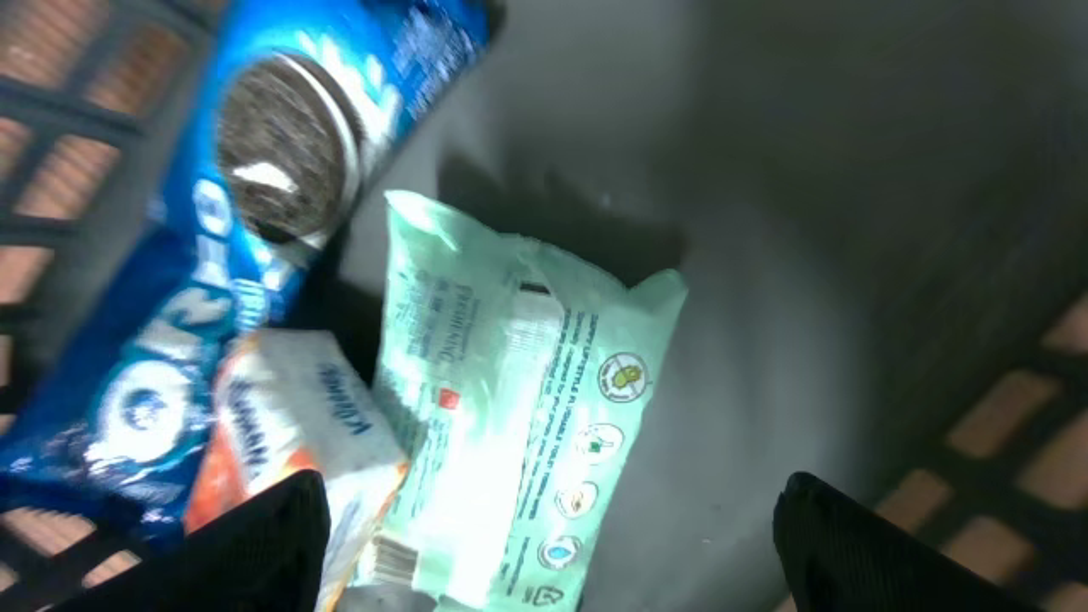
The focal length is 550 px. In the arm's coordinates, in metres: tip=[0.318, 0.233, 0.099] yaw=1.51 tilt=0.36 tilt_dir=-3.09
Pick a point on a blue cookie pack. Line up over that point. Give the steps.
Blue cookie pack: at (223, 255)
Where the gripper would land: (550, 425)
Gap right in the picture ≈ -0.091 m
Gap up in the picture ≈ 0.041 m
Picture right, in the arm's axes = (cos(yaw), sin(yaw)) = (cos(1.51), sin(1.51)) = (0.061, 0.998)
Picture up, in the arm's axes = (-sin(yaw), cos(yaw)) = (-0.998, 0.061)
Move = gap right × picture right + gap up × picture up = -0.091 × (0.061, 0.998) + 0.041 × (-0.998, 0.061) = (-0.046, -0.088) m
New position = tip + move = (0.318, 0.233) + (-0.046, -0.088) = (0.272, 0.145) m
Distance to move = √((-0.046)² + (-0.088)²) = 0.099 m
Lined up to begin with (within 0.02 m)? 0.099 ≥ 0.02, so no
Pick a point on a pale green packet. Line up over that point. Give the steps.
Pale green packet: at (509, 424)
Where the gripper would land: (550, 425)
Gap right in the picture ≈ -0.010 m
Gap up in the picture ≈ -0.001 m
Picture right, in the arm's axes = (cos(yaw), sin(yaw)) = (cos(1.51), sin(1.51)) = (0.061, 0.998)
Picture up, in the arm's axes = (-sin(yaw), cos(yaw)) = (-0.998, 0.061)
Move = gap right × picture right + gap up × picture up = -0.010 × (0.061, 0.998) + (-0.001) × (-0.998, 0.061) = (0.000, -0.010) m
New position = tip + move = (0.318, 0.233) + (0.000, -0.010) = (0.318, 0.223) m
Distance to move = √(0.000² + (-0.010)²) = 0.010 m
Lined up to begin with (within 0.02 m)? 0.010 < 0.02, so yes
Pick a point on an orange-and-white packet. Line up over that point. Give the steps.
Orange-and-white packet: at (279, 424)
Where the gripper would land: (550, 425)
Gap right in the picture ≈ -0.061 m
Gap up in the picture ≈ 0.003 m
Picture right, in the arm's axes = (cos(yaw), sin(yaw)) = (cos(1.51), sin(1.51)) = (0.061, 0.998)
Picture up, in the arm's axes = (-sin(yaw), cos(yaw)) = (-0.998, 0.061)
Move = gap right × picture right + gap up × picture up = -0.061 × (0.061, 0.998) + 0.003 × (-0.998, 0.061) = (-0.007, -0.061) m
New position = tip + move = (0.318, 0.233) + (-0.007, -0.061) = (0.311, 0.172) m
Distance to move = √((-0.007)² + (-0.061)²) = 0.061 m
Lined up to begin with (within 0.02 m)? 0.061 ≥ 0.02, so no
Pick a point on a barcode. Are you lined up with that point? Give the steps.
Barcode: at (395, 561)
Where the gripper would land: (550, 425)
Gap right in the picture ≈ -0.043 m
Gap up in the picture ≈ -0.042 m
Picture right, in the arm's axes = (cos(yaw), sin(yaw)) = (cos(1.51), sin(1.51)) = (0.061, 0.998)
Picture up, in the arm's axes = (-sin(yaw), cos(yaw)) = (-0.998, 0.061)
Move = gap right × picture right + gap up × picture up = -0.043 × (0.061, 0.998) + (-0.042) × (-0.998, 0.061) = (0.039, -0.045) m
New position = tip + move = (0.318, 0.233) + (0.039, -0.045) = (0.357, 0.188) m
Distance to move = √(0.039² + (-0.045)²) = 0.060 m
Lined up (within 0.02 m)? 0.060 ≥ 0.02, so no
